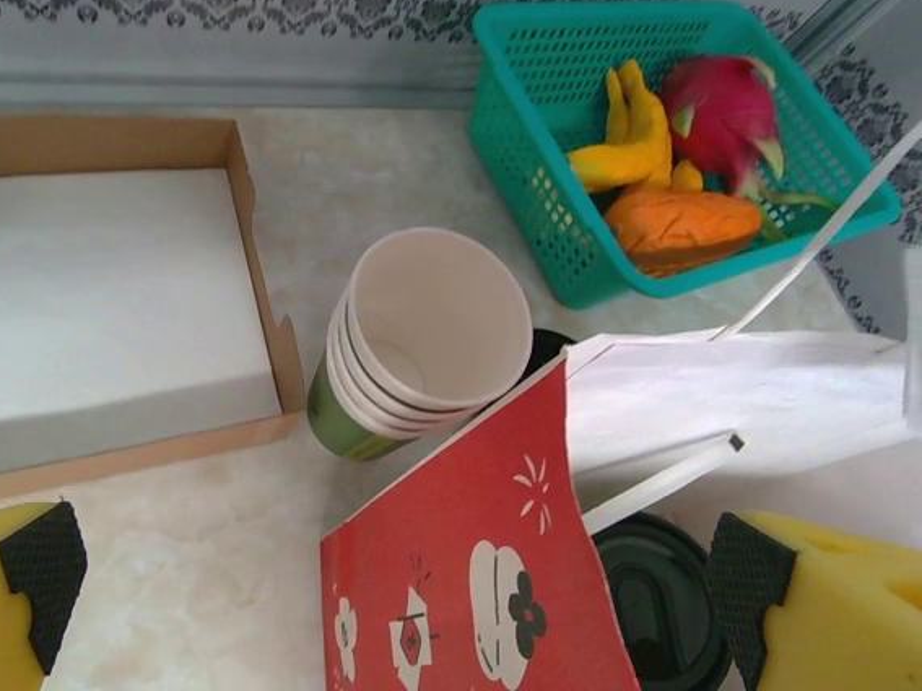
1. How much further along its pointing direction must the tool tip go to reach the level of the cardboard box at (20, 145)?
Options: 32.3cm | 17.4cm | 60.2cm
32.3cm
2. am i left of the cardboard box at (20, 145)
Options: No | Yes
No
